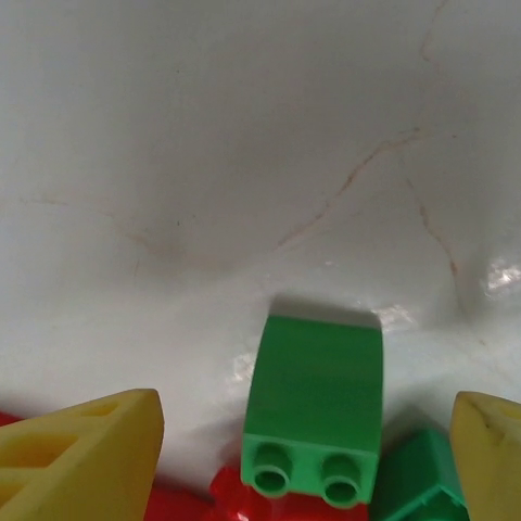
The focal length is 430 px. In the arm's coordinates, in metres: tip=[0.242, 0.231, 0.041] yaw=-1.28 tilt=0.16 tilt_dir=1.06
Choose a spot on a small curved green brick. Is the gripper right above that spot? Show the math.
Small curved green brick: pixel (315, 402)
Where the gripper would land: (310, 395)
Error right in the picture ≈ 0.001 m
Error up in the picture ≈ -0.002 m
Picture right, in the arm's axes = (cos(yaw), sin(yaw)) = (cos(-1.28), sin(-1.28)) = (0.287, -0.958)
Picture up, in the arm's axes = (-sin(yaw), cos(yaw)) = (0.958, 0.287)
Move = error right × picture right + error up × picture up = 0.001 × (0.287, -0.958) + (-0.002) × (0.958, 0.287) = (-0.002, -0.002) m
Target = tip + move = (0.242, 0.231) + (-0.002, -0.002) = (0.240, 0.229) m
Distance to move = √((-0.002)² + (-0.002)²) = 0.003 m
Lined up (within 0.02 m)? 0.003 < 0.02, so yes
